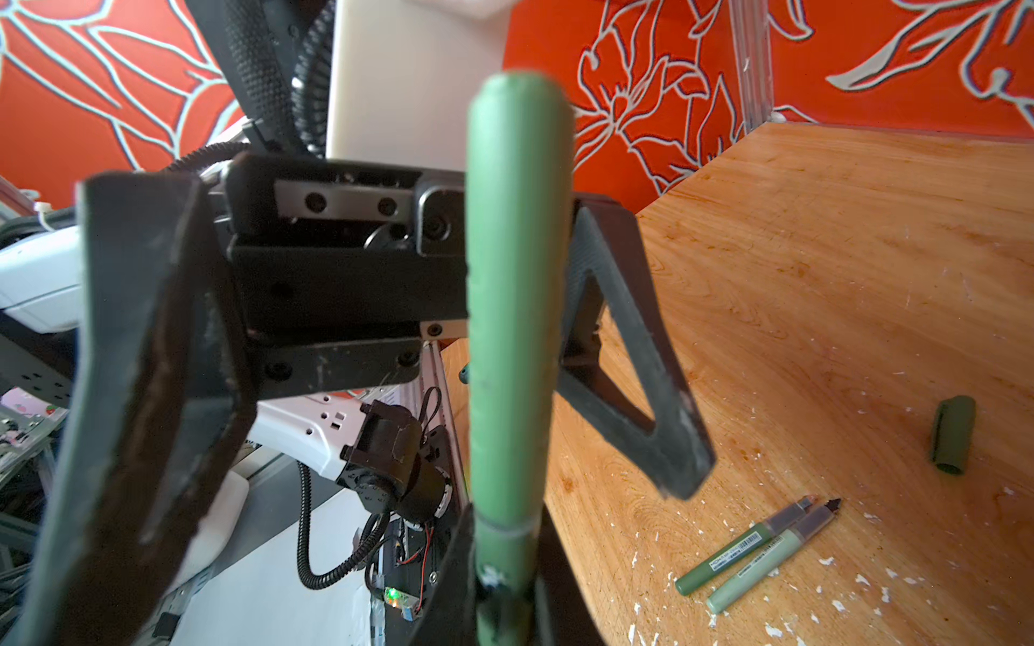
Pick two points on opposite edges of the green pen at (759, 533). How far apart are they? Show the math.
True span ≈ 12.4 cm
Opposite edges: (677, 589), (814, 497)
Span in the image = √((814 − 677)² + (589 − 497)²) = 165 px
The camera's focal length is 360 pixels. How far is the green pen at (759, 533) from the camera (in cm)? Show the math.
Distance from the camera = focal length × true span ÷ span in the image = 360 × 12.4 ÷ 165 = 27.1 cm
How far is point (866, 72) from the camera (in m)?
0.501
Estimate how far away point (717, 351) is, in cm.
40.4
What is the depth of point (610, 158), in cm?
66.3
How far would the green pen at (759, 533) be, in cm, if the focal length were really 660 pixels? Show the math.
Distance from the camera = focal length × true span ÷ span in the image = 660 × 12.4 ÷ 165 = 49.6 cm
